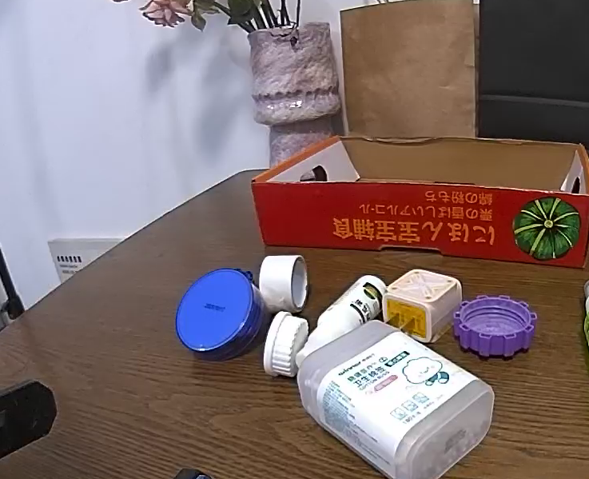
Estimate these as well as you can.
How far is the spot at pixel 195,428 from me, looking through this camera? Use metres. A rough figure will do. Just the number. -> 0.27
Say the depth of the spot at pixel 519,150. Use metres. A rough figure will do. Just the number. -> 0.56
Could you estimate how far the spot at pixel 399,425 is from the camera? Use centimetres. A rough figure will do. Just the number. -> 19
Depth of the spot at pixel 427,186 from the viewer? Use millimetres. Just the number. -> 408
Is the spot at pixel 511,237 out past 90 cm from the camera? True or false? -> false
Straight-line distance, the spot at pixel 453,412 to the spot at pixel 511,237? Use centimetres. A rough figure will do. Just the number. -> 24
